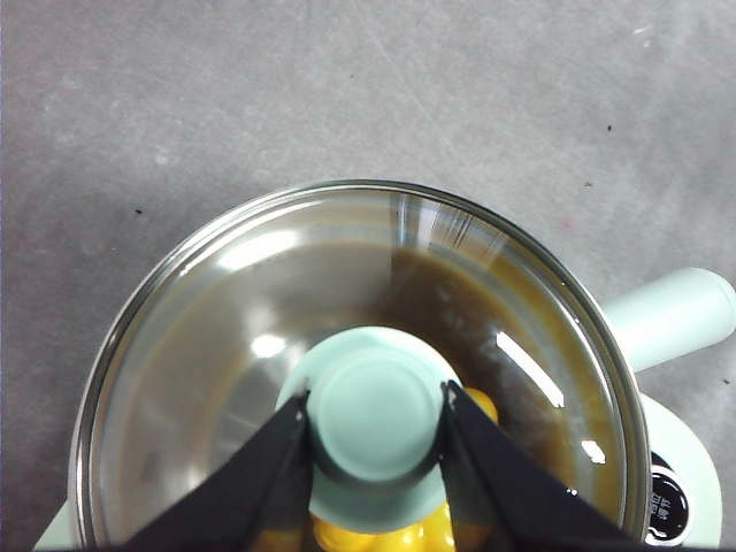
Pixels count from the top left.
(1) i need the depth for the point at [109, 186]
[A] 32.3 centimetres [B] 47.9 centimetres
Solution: [A] 32.3 centimetres
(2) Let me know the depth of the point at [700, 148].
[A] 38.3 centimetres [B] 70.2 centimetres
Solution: [A] 38.3 centimetres
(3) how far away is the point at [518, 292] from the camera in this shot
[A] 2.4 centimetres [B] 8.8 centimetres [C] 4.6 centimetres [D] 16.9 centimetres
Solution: [D] 16.9 centimetres
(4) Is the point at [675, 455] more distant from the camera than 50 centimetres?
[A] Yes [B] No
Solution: [B] No
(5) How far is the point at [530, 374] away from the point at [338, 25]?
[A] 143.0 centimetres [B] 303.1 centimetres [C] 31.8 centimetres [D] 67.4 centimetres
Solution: [C] 31.8 centimetres
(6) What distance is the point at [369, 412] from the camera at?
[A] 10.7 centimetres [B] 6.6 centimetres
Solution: [A] 10.7 centimetres
